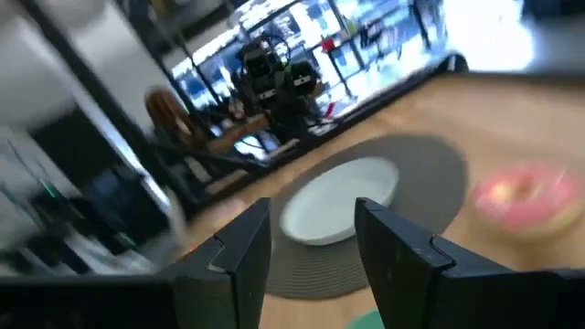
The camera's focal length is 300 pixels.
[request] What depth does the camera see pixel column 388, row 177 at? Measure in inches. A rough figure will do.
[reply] Pixel column 388, row 177 sits about 17 in away.
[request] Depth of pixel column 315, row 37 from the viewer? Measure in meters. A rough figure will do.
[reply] About 3.87 m.
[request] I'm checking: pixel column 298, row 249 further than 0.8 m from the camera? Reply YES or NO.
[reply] NO
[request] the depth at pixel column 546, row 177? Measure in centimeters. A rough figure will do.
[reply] I'd say 30 cm.
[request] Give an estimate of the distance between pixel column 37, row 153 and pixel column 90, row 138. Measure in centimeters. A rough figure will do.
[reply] That's roughly 38 cm.
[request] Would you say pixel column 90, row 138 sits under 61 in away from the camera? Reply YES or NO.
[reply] NO
